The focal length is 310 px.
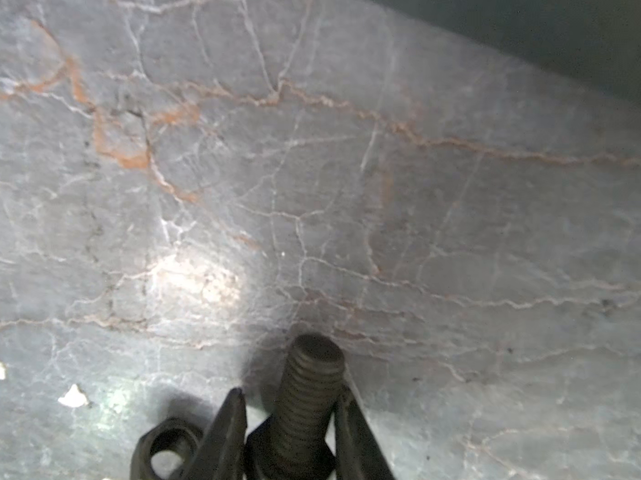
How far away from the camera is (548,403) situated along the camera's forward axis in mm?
97

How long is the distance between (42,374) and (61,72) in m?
0.091

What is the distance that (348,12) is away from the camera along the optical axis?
0.066 metres

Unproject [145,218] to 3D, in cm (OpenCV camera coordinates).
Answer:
(-4.8, -0.6, 7.9)

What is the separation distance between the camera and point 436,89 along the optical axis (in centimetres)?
7.1

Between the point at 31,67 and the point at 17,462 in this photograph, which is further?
the point at 17,462

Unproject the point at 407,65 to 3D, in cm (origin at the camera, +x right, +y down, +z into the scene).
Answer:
(1.9, -3.6, 7.0)

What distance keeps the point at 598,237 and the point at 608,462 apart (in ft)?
0.222

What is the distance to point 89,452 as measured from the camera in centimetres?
10.5

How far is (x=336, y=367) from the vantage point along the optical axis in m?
0.079

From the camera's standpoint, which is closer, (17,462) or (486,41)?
(486,41)

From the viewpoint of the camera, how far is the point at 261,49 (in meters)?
0.068

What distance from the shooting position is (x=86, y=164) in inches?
2.92

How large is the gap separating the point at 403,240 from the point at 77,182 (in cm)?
8.8

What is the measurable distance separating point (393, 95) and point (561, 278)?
0.060m

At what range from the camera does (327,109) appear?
2.84 inches

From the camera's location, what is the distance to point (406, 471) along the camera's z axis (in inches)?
4.15

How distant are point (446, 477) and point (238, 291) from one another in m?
0.088

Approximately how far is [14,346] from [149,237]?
6.5 cm

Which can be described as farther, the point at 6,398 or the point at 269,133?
the point at 6,398

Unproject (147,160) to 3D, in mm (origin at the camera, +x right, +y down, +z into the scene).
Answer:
(-45, -19, 74)
